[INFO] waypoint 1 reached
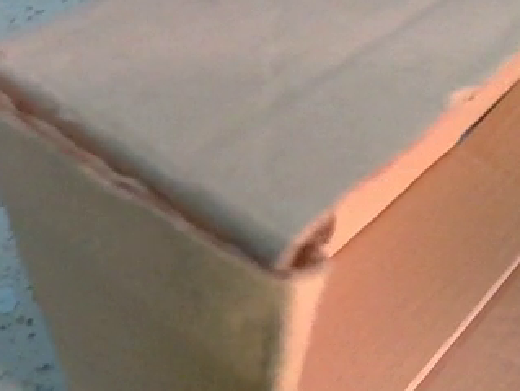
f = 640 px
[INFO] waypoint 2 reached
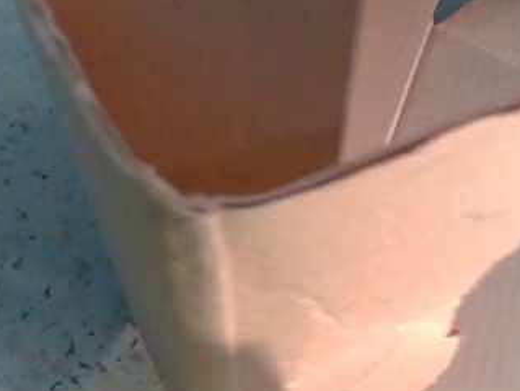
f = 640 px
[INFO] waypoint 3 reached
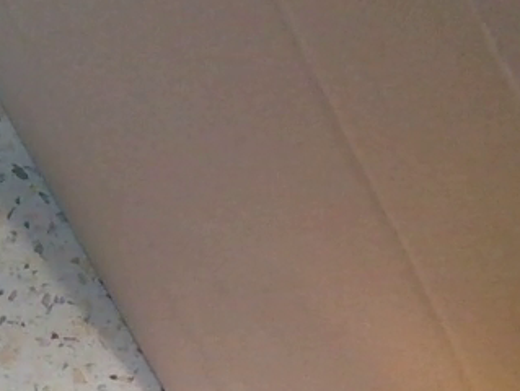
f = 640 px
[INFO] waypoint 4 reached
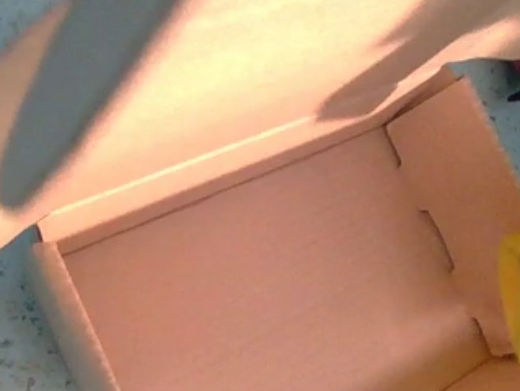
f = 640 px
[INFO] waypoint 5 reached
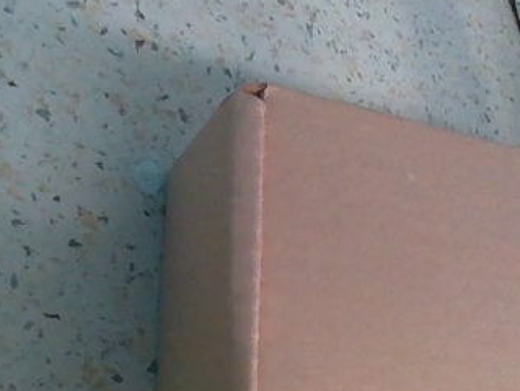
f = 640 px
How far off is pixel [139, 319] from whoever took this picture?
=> 12.7 cm
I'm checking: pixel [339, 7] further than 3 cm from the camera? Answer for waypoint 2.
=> yep
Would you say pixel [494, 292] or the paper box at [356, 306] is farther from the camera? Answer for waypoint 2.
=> pixel [494, 292]
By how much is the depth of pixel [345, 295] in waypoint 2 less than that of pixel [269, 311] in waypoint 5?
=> 3.6 cm
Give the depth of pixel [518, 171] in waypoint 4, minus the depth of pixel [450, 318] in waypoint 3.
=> 20.4 cm
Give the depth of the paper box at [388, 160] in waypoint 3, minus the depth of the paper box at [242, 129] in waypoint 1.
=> 2.3 cm
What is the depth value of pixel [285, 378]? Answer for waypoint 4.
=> 20.5 cm
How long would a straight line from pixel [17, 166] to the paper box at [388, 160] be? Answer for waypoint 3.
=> 12.8 cm
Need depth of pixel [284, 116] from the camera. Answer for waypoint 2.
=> 7.5 cm
